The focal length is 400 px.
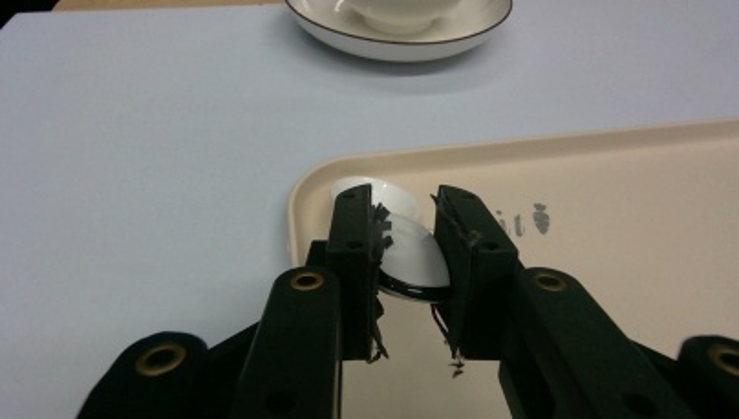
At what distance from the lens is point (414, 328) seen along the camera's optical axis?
0.532ft

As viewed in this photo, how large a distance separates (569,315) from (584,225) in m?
0.156

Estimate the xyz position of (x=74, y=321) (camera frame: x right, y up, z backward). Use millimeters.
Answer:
(-120, -46, -159)

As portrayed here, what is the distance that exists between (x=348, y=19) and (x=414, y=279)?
0.945 feet

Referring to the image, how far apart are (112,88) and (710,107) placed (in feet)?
1.368

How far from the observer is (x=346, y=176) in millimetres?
208

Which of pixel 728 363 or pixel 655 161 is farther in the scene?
pixel 655 161

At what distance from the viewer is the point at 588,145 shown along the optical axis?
0.760ft

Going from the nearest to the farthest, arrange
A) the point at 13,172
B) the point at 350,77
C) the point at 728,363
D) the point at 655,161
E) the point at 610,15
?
the point at 728,363, the point at 13,172, the point at 655,161, the point at 350,77, the point at 610,15

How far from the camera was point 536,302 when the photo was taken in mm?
68

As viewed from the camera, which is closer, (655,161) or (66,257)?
(66,257)

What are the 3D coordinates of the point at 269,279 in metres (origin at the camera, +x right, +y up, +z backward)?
(-0.044, -0.031, -0.176)

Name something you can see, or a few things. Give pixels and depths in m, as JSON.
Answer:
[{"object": "spoon", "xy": [416, 253], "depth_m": 0.098}]

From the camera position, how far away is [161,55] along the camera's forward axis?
295 mm

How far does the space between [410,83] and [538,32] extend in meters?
0.148

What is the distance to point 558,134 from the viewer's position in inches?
8.97

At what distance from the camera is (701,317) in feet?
0.562

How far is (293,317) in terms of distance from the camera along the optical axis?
0.063 m
